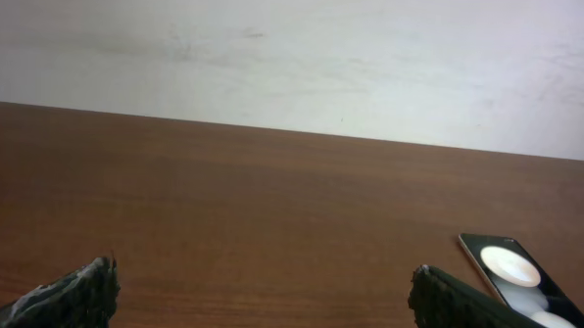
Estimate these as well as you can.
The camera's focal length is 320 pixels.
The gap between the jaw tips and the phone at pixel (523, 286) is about 356 mm.
